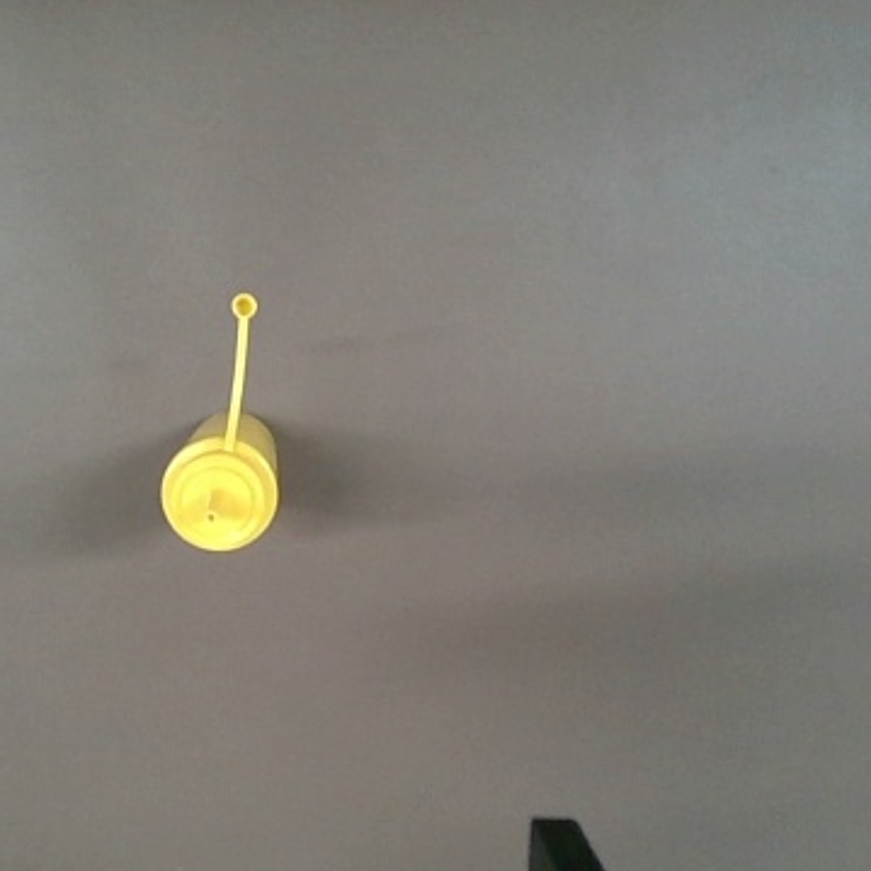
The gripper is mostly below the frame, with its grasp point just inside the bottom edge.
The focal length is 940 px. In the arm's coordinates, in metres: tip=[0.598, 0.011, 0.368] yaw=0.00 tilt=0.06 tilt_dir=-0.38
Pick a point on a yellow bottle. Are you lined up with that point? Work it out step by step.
Yellow bottle: pixel (217, 486)
Going straight down, the gripper lands at: (263, 514)
Gap right in the picture: about -0.017 m
Gap up in the picture: about 0.036 m
Picture right, in the arm's axes = (cos(yaw), sin(yaw)) = (cos(0.00), sin(0.00)) = (1.000, 0.000)
Picture up, in the arm's axes = (-sin(yaw), cos(yaw)) = (0.000, 1.000)
Move = gap right * picture right + gap up * picture up = -0.017 * (1.000, 0.000) + 0.036 * (0.000, 1.000) = (-0.017, 0.036) m
New position = tip + move = (0.598, 0.011) + (-0.017, 0.036) = (0.581, 0.047) m
Distance to move = sqrt((-0.017)^2 + 0.036^2) = 0.040 m
Lined up (within 0.02 m)? 0.040 >= 0.02, so no
